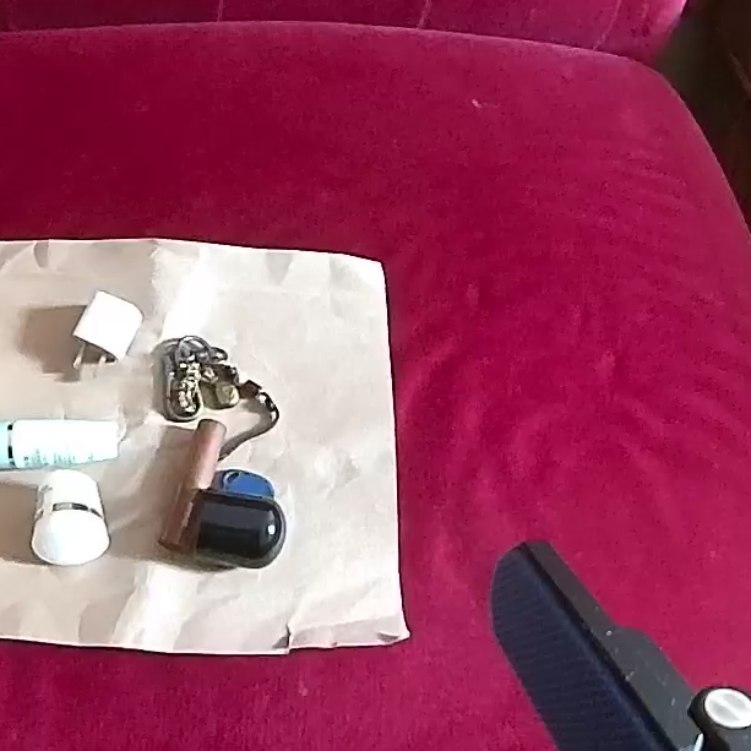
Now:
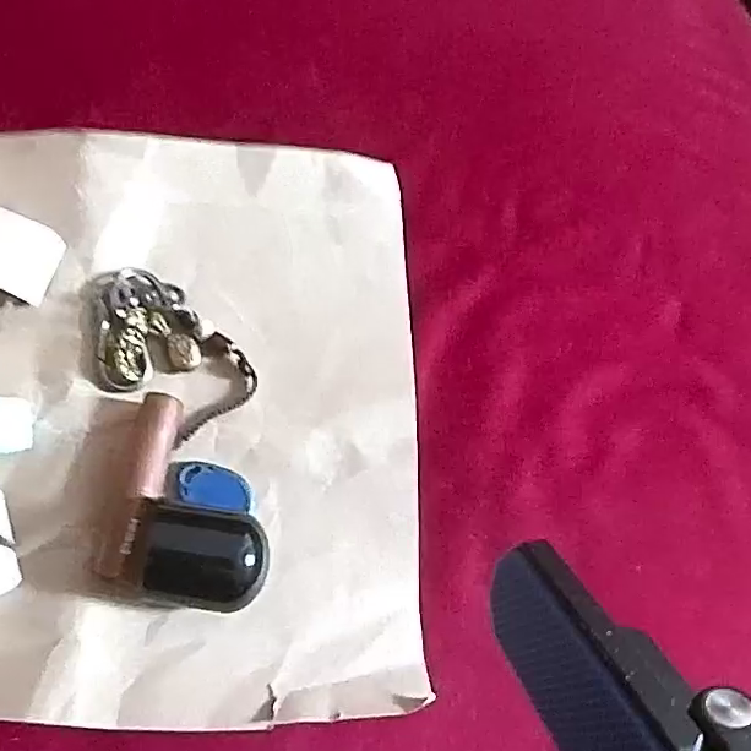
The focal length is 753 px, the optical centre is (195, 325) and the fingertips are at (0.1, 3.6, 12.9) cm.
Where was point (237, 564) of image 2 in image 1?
[263, 533]
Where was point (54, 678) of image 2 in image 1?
[130, 616]
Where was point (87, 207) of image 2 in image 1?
[158, 293]
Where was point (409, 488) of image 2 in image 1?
[390, 489]
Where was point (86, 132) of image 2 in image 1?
[158, 240]
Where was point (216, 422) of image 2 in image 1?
[250, 442]
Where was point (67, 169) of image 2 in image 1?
[144, 266]
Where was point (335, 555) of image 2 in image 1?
[335, 536]
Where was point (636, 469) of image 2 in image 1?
[577, 481]
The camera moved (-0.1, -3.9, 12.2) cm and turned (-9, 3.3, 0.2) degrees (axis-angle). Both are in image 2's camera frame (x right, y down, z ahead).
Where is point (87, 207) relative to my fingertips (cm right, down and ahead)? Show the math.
Same point in image 1: (158, 293)
Lens distortion: small
Corrected for the turn = (158, 293) rotated by (9, -3.3, -0.2) degrees = (113, 172)
Parallax in y = 172 - 207 = -35 px
Pixels from centre = 172 - 325 = -153 px
Depth = (focal length * move down - pixels from centre * move ahead) / parallax = (753 * (-3.9) - (-153) * 12.2) / (-35) = (-2936.7 - (-1866.6)) / (-35) = -1070.1 / (-35) = 30.6 cm
Right of the camera ~ -4.5 cm
Down from the camera ~ -4.9 cm
From the fingertips = (right, down, depth) - fingertips = (-4.5, -4.9, 30.6) - (0.1, 3.6, 12.9) = (-4.6, -8.5, 17.7) cm
Would closing now pinch that exact spot? no
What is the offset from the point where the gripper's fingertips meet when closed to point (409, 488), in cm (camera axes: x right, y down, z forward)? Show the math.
Same point in image 1: (390, 489)
Lens distortion: small
Corrected for the turn = (390, 489) rotated by (9, -3.3, -0.2) degrees = (341, 366)
Parallax in y = 366 - 488 = -122 px
Pixels from centre = 366 - 325 = 41 px
Depth = (focal length * move down - pixels from centre * move ahead) / parallax = (753 * (-3.9) - 41 * 12.2) / (-122) = (-2936.7 - 500.2) / (-122) = -3436.9 / (-122) = 28.2 cm
Right of the camera ~ 8.4 cm
Down from the camera ~ 6.4 cm
From the fingertips = (right, down, depth) - fingertips = (8.4, 6.4, 28.2) - (0.1, 3.6, 12.9) = (8.3, 2.8, 15.3) cm
Would closing now pinch that exact spot? no
